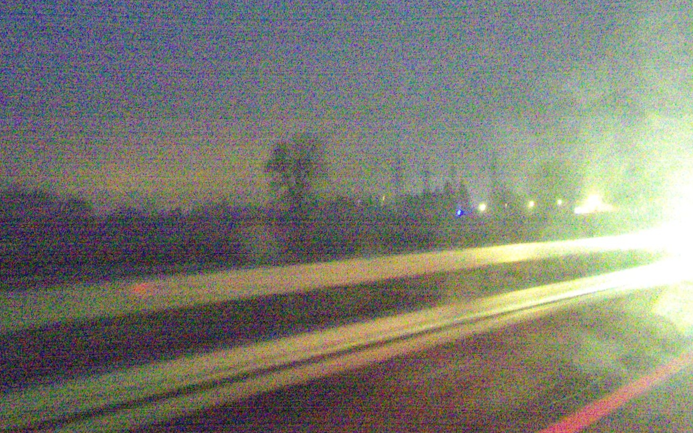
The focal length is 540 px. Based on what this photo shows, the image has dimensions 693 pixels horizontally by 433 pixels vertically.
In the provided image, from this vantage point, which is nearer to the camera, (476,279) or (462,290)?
(462,290)

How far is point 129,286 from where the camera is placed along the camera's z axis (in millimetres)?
7119

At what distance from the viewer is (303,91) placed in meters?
2.34

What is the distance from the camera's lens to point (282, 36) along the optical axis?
179 cm

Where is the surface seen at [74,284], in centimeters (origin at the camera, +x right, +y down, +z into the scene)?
(-347, 83, 670)

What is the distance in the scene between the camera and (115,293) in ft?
22.3

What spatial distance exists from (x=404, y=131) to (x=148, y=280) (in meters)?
5.80

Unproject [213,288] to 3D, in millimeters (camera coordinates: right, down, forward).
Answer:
(-1958, 1013, 7875)

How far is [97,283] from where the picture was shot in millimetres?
6957

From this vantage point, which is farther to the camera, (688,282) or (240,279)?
(688,282)

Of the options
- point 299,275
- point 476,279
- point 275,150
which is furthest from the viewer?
point 476,279

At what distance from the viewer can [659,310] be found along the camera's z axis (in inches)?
302

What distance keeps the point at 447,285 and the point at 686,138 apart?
7.64 meters

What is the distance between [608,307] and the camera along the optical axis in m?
8.32

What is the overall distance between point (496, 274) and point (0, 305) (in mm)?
8756

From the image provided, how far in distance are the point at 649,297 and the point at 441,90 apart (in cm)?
762

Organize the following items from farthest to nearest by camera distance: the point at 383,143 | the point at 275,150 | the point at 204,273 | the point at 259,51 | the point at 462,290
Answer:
the point at 462,290, the point at 204,273, the point at 383,143, the point at 275,150, the point at 259,51

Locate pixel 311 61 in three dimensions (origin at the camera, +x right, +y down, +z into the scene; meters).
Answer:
(-0.13, -0.54, 1.95)

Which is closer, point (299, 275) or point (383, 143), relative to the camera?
point (383, 143)

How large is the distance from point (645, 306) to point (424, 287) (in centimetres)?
319

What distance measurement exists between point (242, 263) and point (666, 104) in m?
7.24

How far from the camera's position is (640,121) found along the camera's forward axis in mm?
2481

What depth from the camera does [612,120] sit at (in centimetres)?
259
